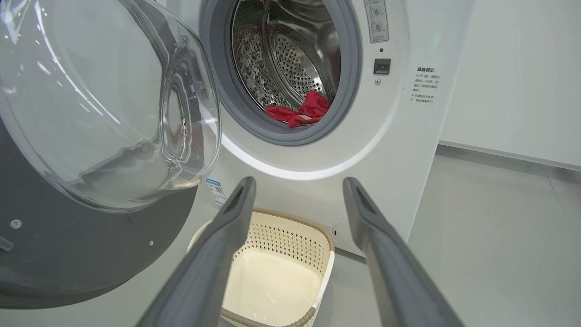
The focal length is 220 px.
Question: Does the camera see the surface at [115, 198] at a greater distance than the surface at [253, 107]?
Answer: Nope.

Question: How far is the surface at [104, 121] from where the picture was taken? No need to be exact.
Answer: Approximately 0.19m.

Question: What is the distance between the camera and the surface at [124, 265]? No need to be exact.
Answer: Approximately 0.24m.

